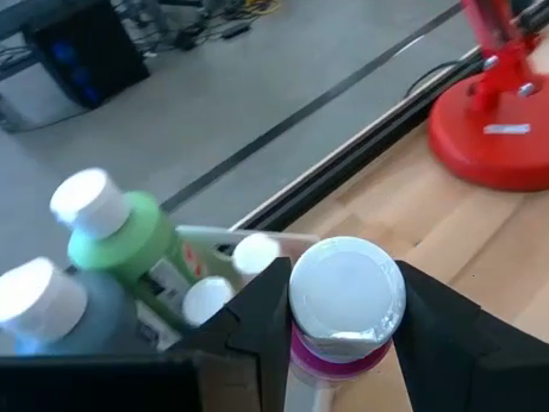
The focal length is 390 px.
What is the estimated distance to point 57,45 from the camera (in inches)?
83.37

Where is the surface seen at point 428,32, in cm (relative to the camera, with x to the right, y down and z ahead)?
(83.7, -94.4, 203.3)

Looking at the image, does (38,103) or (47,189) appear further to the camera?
(38,103)

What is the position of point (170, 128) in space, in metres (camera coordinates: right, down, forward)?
(-0.537, -0.408, 2.066)

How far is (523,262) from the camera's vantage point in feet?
0.89

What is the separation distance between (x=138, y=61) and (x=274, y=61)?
83.9 cm

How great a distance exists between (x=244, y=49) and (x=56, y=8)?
101.1 cm

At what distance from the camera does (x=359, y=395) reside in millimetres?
246

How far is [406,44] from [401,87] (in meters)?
0.39

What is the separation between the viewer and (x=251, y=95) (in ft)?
6.80

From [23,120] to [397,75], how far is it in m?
2.23

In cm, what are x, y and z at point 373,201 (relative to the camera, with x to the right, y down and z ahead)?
(9.0, -0.4, 34.4)

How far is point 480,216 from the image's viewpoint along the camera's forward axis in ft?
1.00

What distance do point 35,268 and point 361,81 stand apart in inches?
76.09

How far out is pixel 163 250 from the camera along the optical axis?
0.670 ft

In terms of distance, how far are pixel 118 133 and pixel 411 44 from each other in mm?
1646

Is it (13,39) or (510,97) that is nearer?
(510,97)

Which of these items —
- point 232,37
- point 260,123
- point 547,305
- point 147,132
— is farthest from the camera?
point 232,37

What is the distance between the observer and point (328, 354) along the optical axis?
9.3cm

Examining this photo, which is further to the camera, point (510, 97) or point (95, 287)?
point (510, 97)

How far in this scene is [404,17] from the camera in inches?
86.36

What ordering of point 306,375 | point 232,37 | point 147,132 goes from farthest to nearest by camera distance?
point 232,37
point 147,132
point 306,375

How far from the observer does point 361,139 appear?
378 mm
